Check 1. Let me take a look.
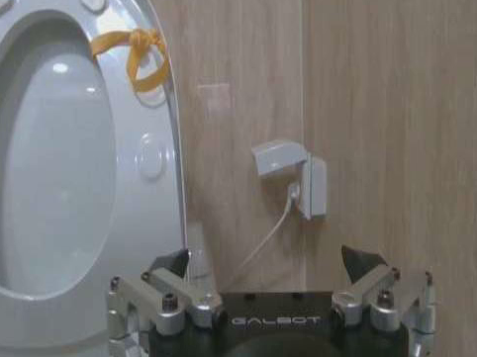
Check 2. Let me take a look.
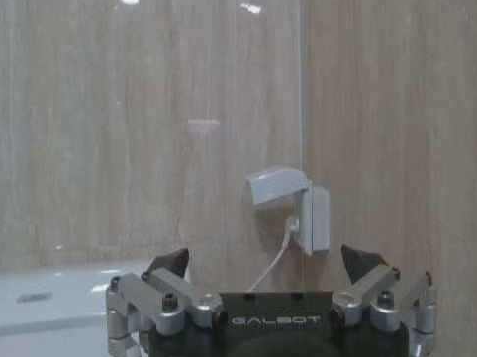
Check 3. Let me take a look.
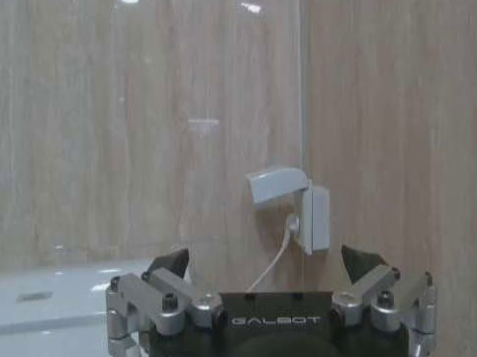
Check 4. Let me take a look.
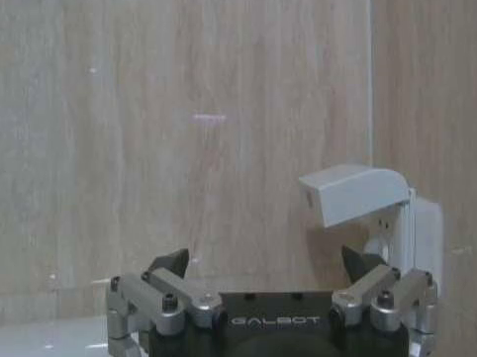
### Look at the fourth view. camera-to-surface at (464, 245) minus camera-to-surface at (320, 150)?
-3.5 inches.

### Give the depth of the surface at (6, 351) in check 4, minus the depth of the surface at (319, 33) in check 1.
-18.9 inches.

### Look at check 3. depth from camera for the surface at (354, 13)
22.4 inches.

